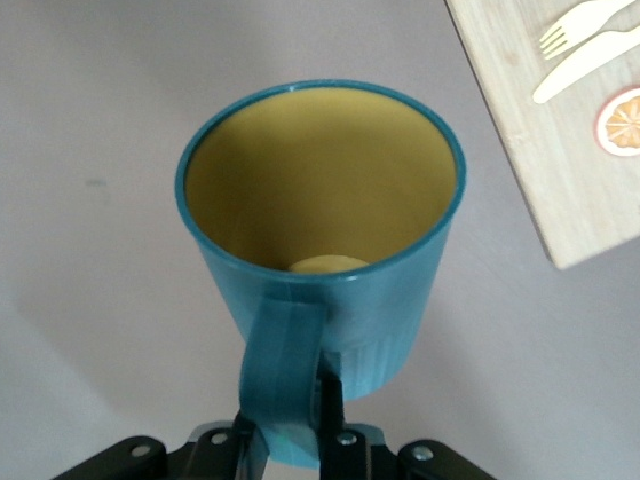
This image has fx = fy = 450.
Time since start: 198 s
<question>Camera distance of the point at 47,207, in mm?</question>
<answer>445</answer>
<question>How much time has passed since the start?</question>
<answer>198 seconds have passed since the start.</answer>
<question>For the point at 455,437 and the point at 373,299, how much farther from the camera is the first, in mm?</question>
<answer>424</answer>
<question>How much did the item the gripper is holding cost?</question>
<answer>Can't tell from the photo.</answer>
<question>For this photo, is the point at 211,284 or the cup near 320,181 closer to the camera?</question>
<answer>cup near 320,181</answer>
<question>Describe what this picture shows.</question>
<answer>A black gripper holds a blue mug with a yellow interior by its handle over a pale grey surface, with a light wood-look board showing a fork, a knife and a citrus slice in the top right corner.</answer>
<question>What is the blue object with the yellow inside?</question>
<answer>It is a mug with a handle.</answer>
<question>How much deeper does the point at 324,71 sit in the image than the handle near 282,370, in mm?</question>
<answer>284</answer>
